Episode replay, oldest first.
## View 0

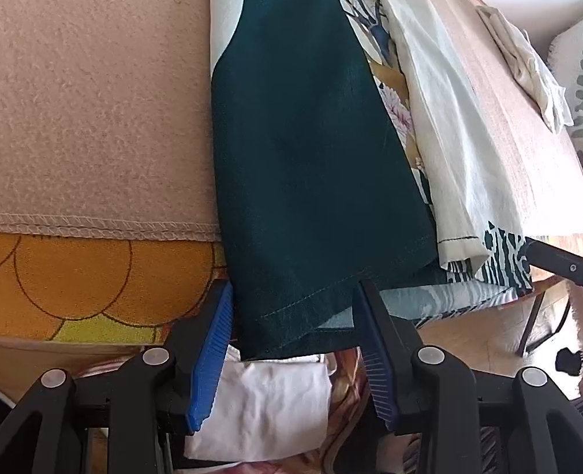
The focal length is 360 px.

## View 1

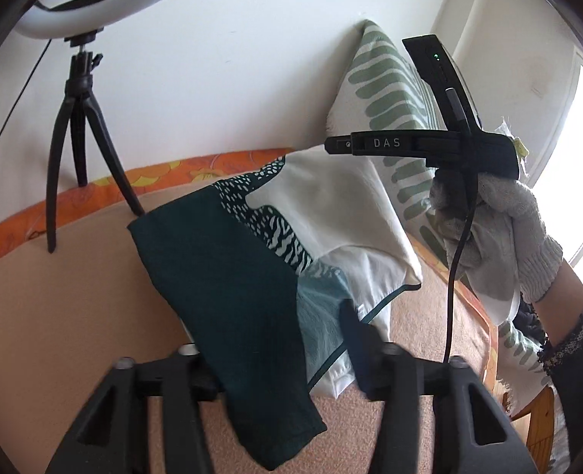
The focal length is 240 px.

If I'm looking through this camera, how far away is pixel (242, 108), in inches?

About 15.3 in.

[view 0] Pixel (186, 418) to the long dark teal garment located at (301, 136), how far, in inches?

About 5.0 in.

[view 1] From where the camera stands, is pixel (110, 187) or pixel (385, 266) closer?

Pixel (385, 266).

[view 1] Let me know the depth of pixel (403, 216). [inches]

About 19.9 in.

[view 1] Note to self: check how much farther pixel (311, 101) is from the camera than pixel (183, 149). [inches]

About 5.8 in.

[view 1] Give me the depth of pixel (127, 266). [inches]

About 7.3 in.

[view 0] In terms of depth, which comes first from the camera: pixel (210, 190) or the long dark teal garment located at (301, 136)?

Pixel (210, 190).

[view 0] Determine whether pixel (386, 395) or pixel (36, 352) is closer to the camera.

Pixel (386, 395).

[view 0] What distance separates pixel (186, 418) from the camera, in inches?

About 2.7 in.

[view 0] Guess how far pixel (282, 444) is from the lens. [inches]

About 17.5 in.

